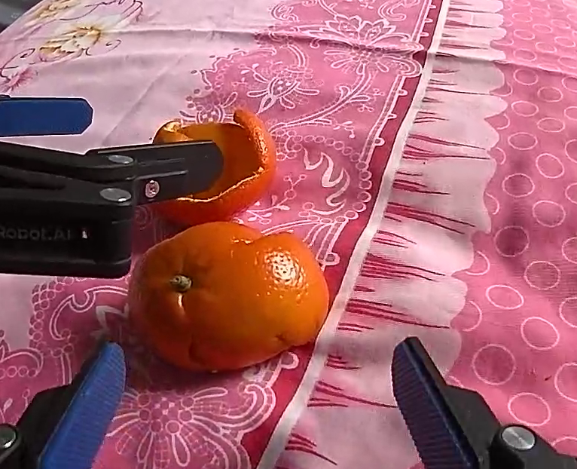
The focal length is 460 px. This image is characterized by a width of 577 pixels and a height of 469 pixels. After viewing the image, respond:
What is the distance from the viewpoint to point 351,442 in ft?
0.428

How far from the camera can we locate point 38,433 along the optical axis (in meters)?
0.074

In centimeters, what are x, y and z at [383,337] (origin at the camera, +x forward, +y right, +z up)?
(15.3, 3.2, -3.5)

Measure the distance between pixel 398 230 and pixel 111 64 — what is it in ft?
0.815

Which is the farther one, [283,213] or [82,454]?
[283,213]

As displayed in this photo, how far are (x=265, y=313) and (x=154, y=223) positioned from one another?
9.4 centimetres

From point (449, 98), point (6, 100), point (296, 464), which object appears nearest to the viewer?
point (296, 464)

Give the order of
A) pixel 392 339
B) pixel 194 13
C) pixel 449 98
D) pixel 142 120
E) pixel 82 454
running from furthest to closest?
pixel 194 13 → pixel 142 120 → pixel 449 98 → pixel 392 339 → pixel 82 454

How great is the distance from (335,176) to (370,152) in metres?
0.021

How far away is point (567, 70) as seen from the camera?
0.750 feet

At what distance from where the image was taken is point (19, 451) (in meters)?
0.067

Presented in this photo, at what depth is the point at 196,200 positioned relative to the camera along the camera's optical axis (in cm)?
18.8

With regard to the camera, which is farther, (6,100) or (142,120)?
(142,120)

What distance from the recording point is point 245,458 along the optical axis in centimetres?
13.2

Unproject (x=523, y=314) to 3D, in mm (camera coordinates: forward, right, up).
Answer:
(147, 83, -28)

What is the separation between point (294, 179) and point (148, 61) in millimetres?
166

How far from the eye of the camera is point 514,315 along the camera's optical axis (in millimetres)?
147

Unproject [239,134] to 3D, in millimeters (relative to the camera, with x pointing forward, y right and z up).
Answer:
(200, -21, 44)

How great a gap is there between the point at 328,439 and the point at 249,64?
0.227m

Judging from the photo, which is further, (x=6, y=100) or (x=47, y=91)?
(x=47, y=91)

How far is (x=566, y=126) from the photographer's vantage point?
0.199m

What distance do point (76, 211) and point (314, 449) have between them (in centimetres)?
9.7

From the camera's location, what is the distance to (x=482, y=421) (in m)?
0.082
